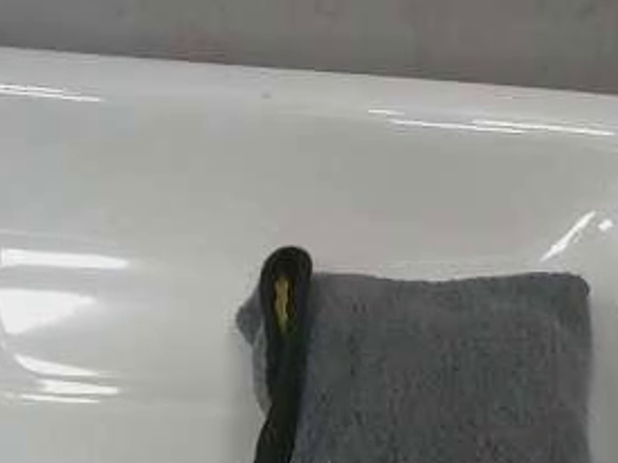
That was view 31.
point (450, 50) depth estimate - 293 millimeters.
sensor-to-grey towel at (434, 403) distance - 217 millimeters.
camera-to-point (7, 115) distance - 281 millimeters.
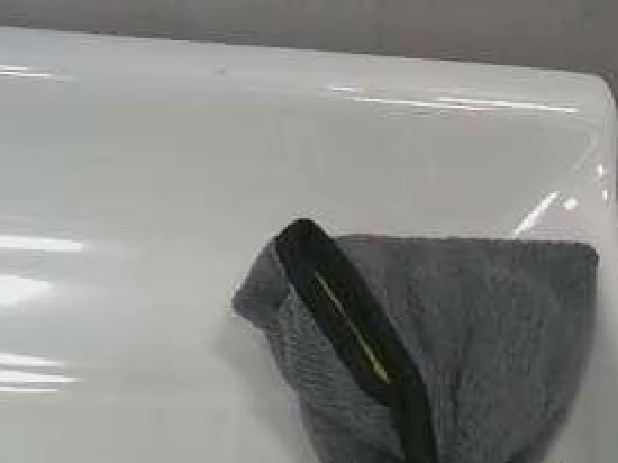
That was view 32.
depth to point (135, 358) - 268 millimeters.
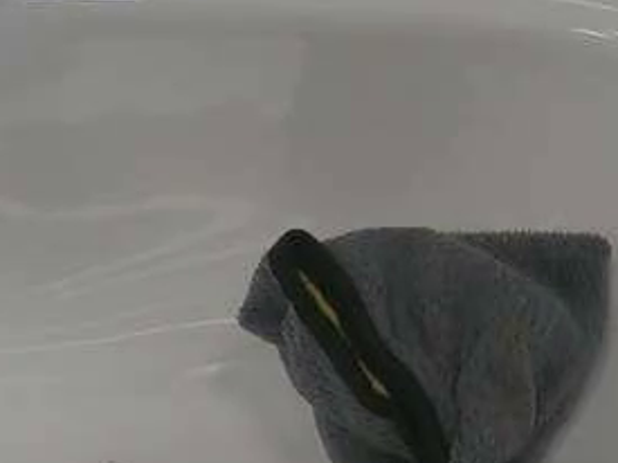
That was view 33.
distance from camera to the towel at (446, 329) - 192 millimeters.
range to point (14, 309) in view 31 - 289 millimeters.
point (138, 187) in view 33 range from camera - 277 millimeters.
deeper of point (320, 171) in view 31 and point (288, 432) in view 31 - Point (320, 171) in view 31.
